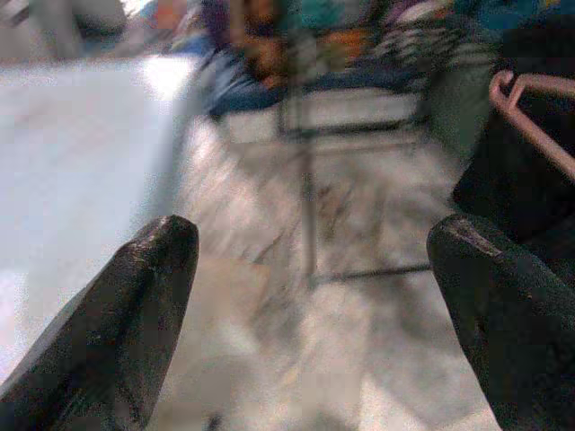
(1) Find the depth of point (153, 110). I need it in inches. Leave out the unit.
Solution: 11.6
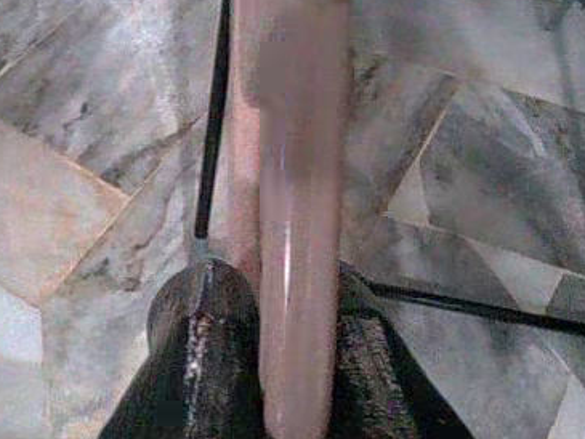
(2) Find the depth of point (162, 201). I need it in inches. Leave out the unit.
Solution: 34.8
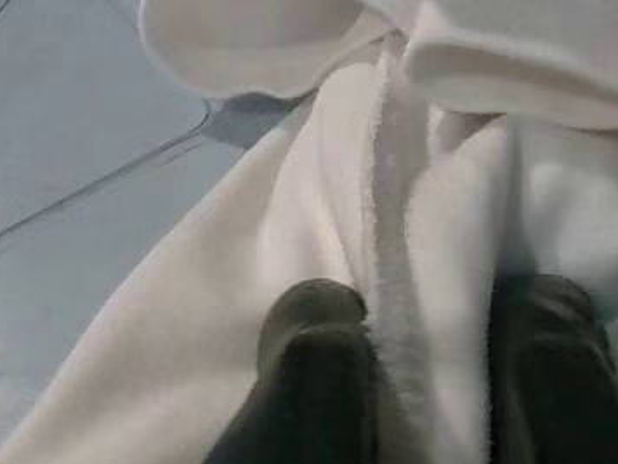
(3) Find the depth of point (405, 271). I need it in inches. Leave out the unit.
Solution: 3.4
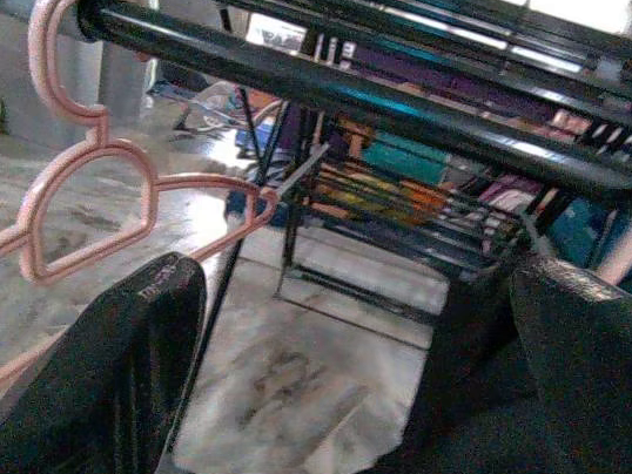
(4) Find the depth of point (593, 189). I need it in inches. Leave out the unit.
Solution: 7.4
